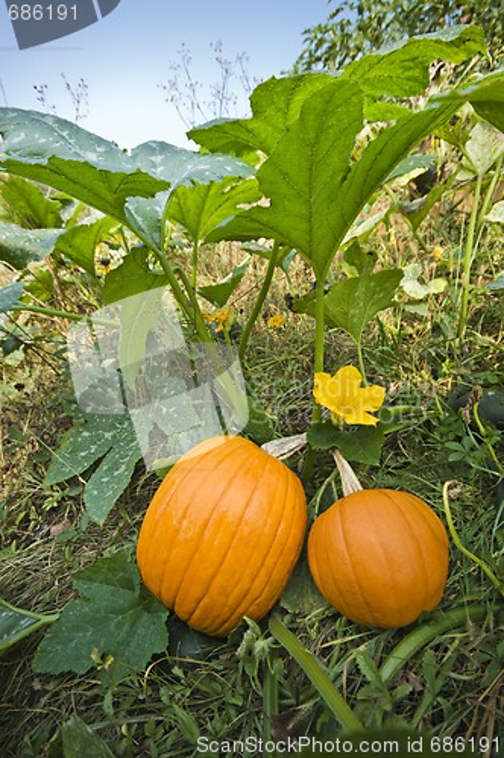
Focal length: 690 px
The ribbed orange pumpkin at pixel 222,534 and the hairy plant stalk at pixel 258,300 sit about 45.8 centimeters from each other.
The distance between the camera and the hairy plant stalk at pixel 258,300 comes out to 124.5 centimeters.
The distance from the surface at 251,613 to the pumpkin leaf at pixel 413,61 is 87.0 centimeters.
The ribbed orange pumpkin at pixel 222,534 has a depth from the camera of 96.7 centimeters.
